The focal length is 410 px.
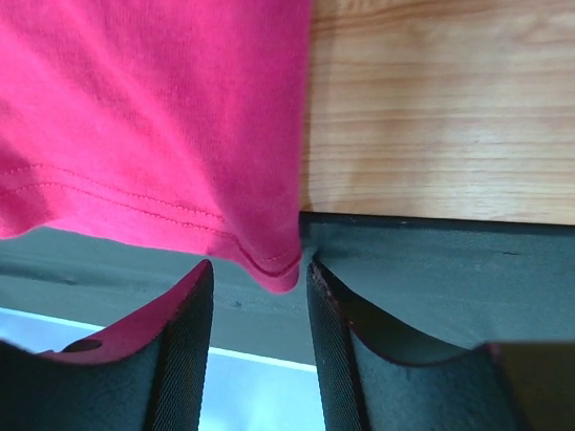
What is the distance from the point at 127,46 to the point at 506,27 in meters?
0.076

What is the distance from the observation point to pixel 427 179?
0.355 feet

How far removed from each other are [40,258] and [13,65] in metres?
0.134

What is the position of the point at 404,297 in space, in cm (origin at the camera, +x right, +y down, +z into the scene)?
(4.2, 3.0, 15.0)

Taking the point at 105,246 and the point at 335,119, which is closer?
the point at 335,119

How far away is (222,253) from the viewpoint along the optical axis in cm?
14.4

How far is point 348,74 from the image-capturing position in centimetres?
9.0

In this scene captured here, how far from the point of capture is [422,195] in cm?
11.3

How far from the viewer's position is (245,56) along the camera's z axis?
3.34 inches

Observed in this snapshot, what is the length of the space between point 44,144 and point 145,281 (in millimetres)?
88

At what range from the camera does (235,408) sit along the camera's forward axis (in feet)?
1.127

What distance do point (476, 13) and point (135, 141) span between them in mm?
89

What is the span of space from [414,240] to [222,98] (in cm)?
7.2

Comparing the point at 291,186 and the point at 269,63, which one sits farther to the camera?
the point at 291,186

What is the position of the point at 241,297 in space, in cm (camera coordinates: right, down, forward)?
(-2.0, 3.6, 18.0)

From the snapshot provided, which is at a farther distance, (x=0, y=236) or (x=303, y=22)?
(x=0, y=236)

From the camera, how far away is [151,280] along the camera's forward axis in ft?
0.628

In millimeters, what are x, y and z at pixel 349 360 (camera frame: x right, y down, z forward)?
(12, 27, 77)

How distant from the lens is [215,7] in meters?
0.078

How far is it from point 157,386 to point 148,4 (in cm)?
7.3

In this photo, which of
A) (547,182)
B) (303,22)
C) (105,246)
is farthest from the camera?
(105,246)

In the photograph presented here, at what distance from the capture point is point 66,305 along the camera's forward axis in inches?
9.84

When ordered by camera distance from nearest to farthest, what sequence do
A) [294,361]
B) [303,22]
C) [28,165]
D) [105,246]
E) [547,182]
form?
[303,22]
[547,182]
[28,165]
[105,246]
[294,361]
